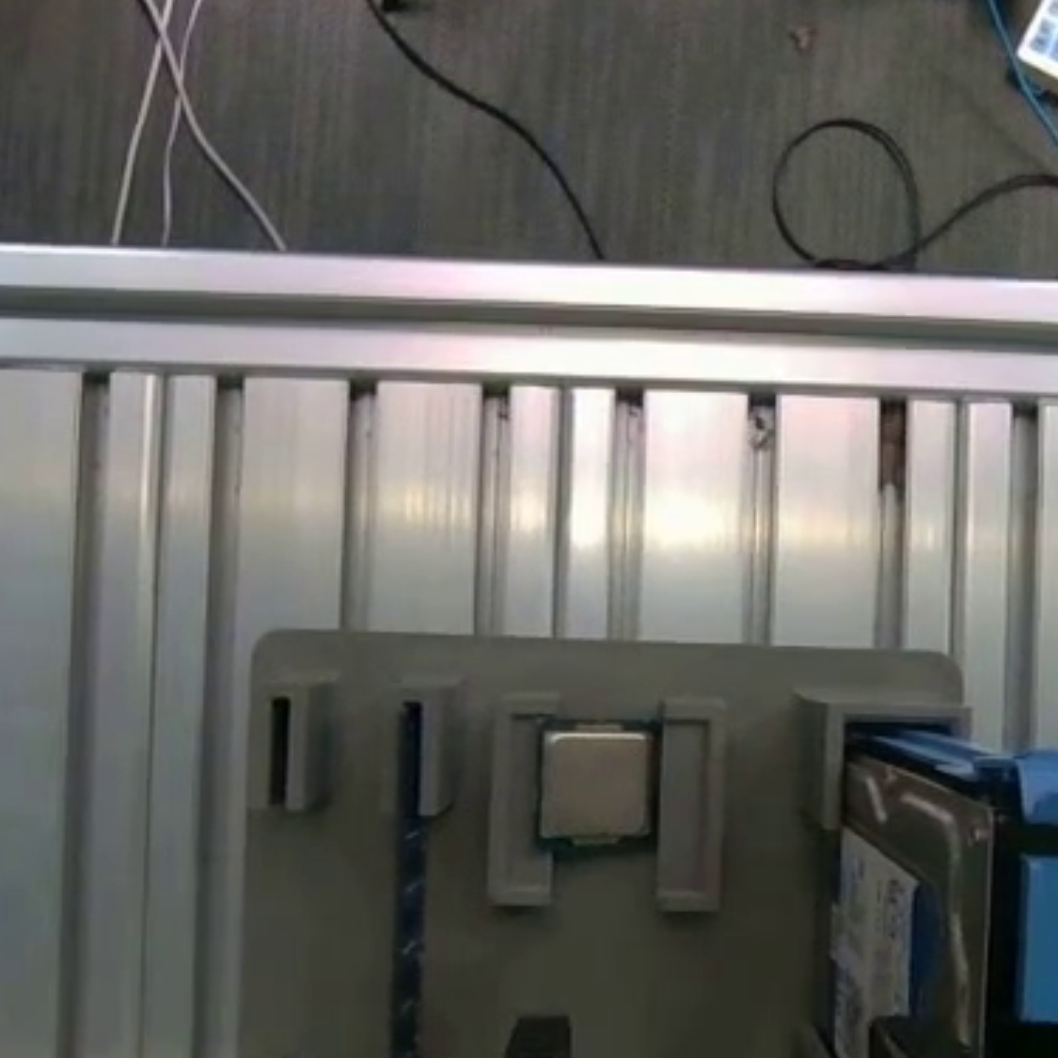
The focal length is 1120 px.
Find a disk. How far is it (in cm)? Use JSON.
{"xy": [898, 932], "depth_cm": 23.3}
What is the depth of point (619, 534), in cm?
34.2
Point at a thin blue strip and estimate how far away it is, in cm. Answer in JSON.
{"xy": [410, 907], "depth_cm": 31.0}
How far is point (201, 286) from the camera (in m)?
0.334
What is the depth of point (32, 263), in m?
0.334
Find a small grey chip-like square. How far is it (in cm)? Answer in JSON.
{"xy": [593, 780], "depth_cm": 31.6}
